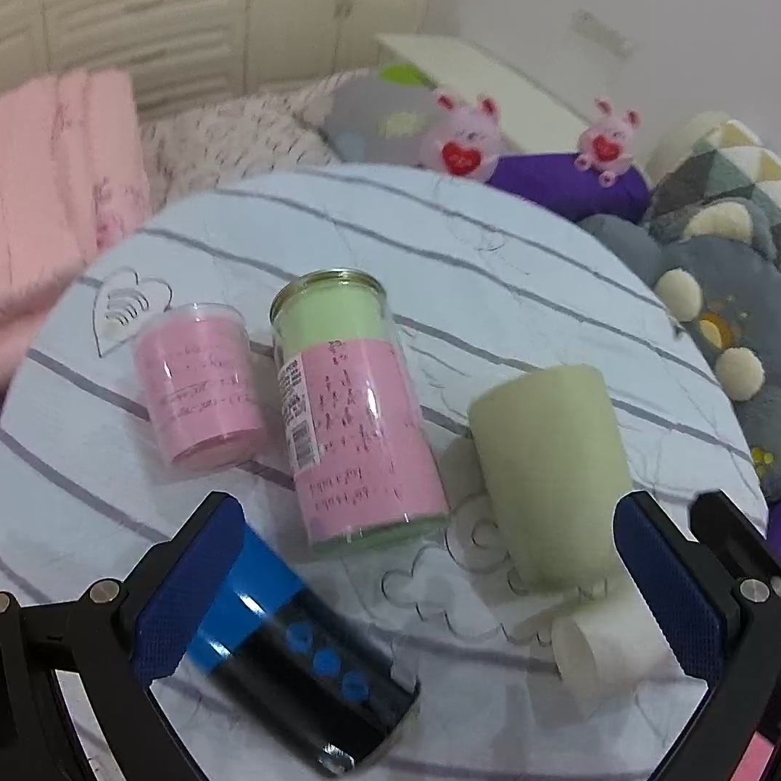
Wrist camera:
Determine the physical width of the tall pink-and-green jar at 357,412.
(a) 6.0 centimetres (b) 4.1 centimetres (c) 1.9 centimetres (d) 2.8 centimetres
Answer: (a)
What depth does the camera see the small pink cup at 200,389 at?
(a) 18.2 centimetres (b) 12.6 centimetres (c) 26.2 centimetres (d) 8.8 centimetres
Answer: (a)
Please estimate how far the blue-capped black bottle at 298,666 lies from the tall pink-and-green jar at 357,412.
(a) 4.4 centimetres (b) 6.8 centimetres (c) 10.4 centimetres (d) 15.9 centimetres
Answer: (c)
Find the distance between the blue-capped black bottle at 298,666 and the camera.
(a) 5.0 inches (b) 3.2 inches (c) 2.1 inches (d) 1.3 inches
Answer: (a)
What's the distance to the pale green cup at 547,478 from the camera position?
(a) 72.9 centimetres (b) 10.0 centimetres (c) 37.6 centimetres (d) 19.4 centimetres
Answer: (d)
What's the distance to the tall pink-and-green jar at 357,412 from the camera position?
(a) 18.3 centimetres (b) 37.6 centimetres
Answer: (a)
